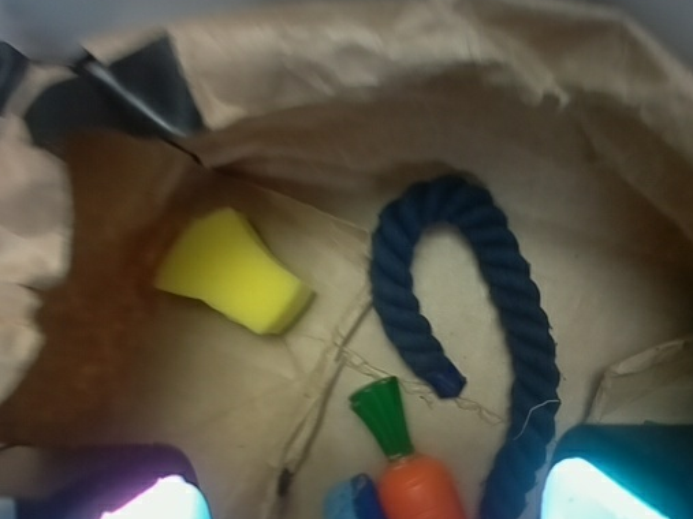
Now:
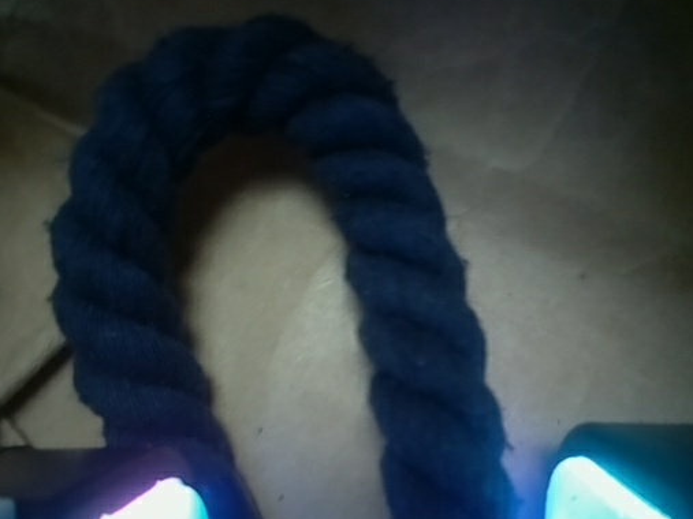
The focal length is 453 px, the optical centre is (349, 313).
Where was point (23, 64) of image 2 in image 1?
[287, 175]
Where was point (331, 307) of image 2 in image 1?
[470, 280]
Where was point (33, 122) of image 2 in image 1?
[304, 207]
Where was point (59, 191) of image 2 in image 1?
[333, 243]
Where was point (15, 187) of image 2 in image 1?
[308, 243]
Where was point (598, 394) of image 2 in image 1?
[585, 302]
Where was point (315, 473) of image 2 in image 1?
[474, 347]
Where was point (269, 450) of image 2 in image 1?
[455, 341]
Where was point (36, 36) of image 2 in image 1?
[293, 160]
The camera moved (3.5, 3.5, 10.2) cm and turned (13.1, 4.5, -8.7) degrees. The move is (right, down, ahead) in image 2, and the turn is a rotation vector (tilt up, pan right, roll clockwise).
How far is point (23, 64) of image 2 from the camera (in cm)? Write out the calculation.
In image 1: (287, 175)
Lens distortion: too large to triangulate
Depth ≈ 8.9 cm
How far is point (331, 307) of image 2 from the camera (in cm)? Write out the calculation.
In image 1: (470, 280)
Lens distortion: small
With the camera's turn undone = (470, 280) rotated by (-13.1, -4.5, 8.7) degrees = (430, 400)
Shift in x = 430 - 331 = 99 px
Pixels from centre = 430 - 349 = 81 px
Depth = (focal length × move right - pixels from centre × move ahead) / shift = (453 × 3.5 - 81 × 10.2) / 99 = (1585.5 - 826.2) / 99 = 759.3 / 99 = 7.7 cm
